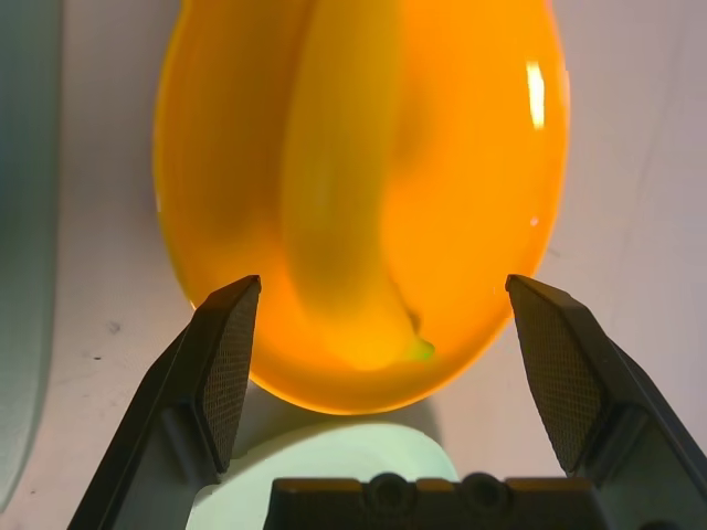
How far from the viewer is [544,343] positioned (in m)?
0.106

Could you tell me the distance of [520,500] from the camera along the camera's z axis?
0.061m

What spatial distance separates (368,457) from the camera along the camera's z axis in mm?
199

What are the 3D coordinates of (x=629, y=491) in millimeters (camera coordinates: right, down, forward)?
(51, 41, 78)

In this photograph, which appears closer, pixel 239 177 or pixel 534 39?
pixel 239 177

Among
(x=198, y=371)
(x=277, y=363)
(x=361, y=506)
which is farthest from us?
(x=277, y=363)

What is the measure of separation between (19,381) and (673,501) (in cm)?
15.8

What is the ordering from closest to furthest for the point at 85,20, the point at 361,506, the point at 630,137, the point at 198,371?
the point at 361,506, the point at 198,371, the point at 85,20, the point at 630,137

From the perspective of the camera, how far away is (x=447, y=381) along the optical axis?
0.651ft

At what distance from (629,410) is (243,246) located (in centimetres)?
11.9

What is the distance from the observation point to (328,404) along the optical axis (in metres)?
0.174

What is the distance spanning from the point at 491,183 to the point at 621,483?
15.1cm

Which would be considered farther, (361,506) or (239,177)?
(239,177)

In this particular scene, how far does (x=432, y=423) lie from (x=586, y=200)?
160 mm

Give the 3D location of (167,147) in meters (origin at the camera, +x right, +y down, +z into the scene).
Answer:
(-0.054, -0.035, 0.130)

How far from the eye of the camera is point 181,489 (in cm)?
8.1

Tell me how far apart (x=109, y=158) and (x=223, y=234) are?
0.041 m

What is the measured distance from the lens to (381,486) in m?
0.064

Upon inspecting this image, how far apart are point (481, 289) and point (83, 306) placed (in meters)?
0.168

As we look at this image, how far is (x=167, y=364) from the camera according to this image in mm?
86

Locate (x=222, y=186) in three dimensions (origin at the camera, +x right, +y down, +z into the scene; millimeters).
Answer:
(-41, -26, 144)

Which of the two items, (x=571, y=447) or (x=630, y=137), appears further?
(x=630, y=137)

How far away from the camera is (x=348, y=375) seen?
0.596ft
